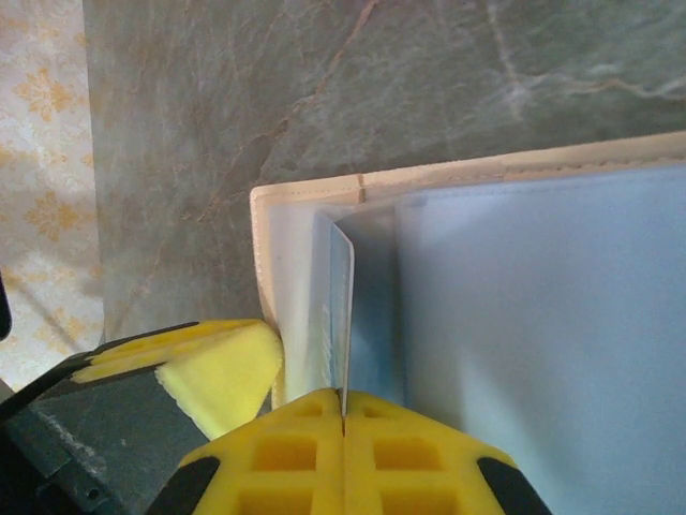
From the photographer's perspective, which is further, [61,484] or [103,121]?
[103,121]

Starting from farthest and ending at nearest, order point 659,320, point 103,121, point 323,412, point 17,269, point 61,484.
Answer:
point 17,269
point 103,121
point 61,484
point 323,412
point 659,320

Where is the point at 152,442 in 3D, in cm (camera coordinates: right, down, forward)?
(-5.6, 5.4, 11.9)

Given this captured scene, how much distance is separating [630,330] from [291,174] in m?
0.11

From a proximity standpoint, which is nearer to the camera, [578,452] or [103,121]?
[578,452]

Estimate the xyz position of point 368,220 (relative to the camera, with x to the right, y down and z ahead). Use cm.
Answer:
(0.6, -0.9, 11.2)

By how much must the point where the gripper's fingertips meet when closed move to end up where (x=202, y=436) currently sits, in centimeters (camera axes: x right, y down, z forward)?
(-4.2, 1.7, 2.6)

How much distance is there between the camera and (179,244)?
24.2cm

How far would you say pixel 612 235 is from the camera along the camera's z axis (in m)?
0.07

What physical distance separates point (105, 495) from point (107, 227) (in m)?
0.35

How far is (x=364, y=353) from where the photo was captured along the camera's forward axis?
0.370 feet

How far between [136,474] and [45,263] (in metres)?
0.49

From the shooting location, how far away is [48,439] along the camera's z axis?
0.387 ft

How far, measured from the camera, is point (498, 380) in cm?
8.2

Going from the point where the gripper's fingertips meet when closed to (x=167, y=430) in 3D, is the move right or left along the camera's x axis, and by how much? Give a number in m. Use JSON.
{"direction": "left", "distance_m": 0.052}

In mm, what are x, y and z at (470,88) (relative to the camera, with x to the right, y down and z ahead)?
(26, -35, 88)

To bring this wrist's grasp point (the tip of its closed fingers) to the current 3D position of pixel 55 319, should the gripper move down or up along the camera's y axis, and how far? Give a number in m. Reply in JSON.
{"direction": "down", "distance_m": 0.046}

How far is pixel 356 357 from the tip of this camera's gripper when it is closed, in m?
0.02

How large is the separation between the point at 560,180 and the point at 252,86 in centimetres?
12.7

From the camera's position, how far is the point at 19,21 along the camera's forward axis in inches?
18.26

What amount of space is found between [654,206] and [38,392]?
16.8 cm

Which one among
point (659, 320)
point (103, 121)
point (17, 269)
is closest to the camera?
point (659, 320)

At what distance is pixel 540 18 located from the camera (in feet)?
0.25

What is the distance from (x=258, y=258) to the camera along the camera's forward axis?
0.16m

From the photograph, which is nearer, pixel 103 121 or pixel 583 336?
pixel 583 336

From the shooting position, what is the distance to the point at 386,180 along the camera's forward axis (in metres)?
0.11

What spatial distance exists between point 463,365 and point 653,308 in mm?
37
